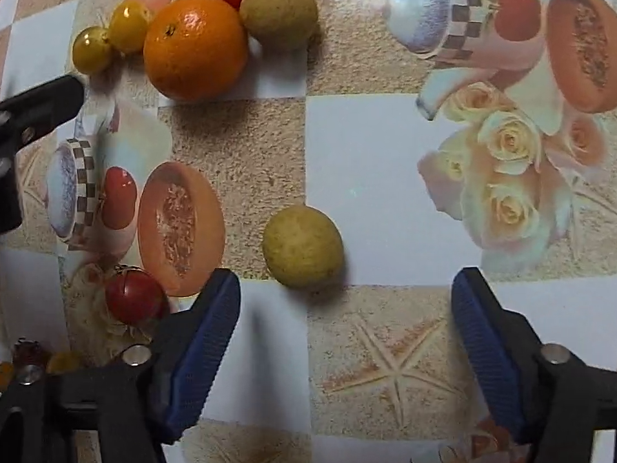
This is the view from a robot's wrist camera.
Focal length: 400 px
The estimated width of the tan round fruit seen at (302, 245) is 2.5 centimetres.
Going straight from the tan round fruit seen at (302, 245) to the orange seen at (194, 50) covers 7.0 centimetres.
